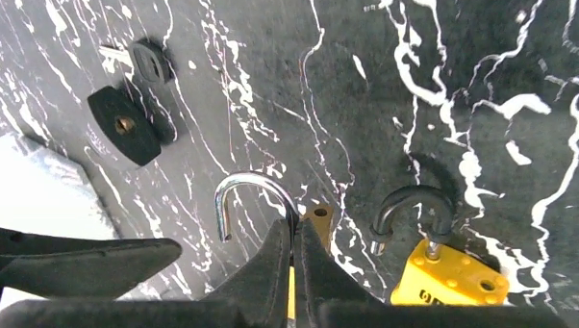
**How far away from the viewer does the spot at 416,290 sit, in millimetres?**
193 millimetres

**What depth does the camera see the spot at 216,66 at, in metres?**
0.219 metres

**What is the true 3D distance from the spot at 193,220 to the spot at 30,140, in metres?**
0.239 metres

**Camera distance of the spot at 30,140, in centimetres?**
45.5 centimetres

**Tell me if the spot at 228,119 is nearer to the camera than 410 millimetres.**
yep

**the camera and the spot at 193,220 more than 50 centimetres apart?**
nope

